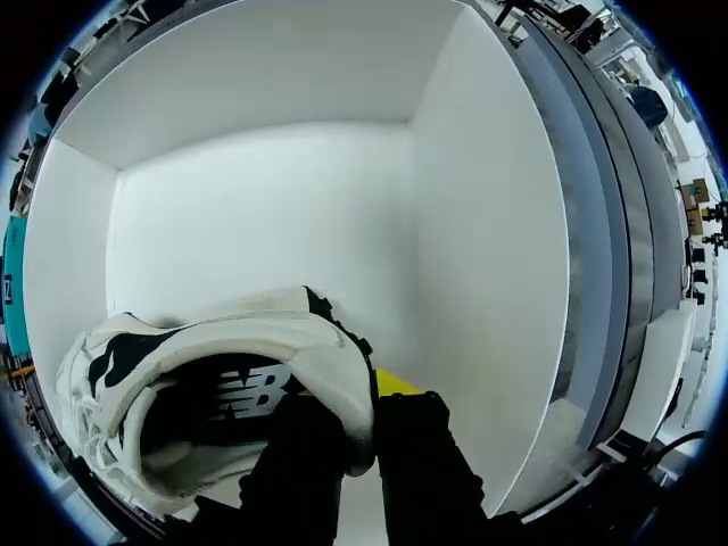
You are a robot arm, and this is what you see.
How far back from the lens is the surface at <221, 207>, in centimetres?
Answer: roughly 18.1 cm
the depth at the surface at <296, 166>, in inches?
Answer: roughly 7.3 in
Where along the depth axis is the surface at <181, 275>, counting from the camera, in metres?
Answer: roughly 0.178 m
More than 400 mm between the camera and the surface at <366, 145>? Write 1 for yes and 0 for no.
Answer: 0
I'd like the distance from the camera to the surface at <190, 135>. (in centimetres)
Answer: roughly 16.6 cm
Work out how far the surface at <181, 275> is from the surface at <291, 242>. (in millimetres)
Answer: roughly 115 mm
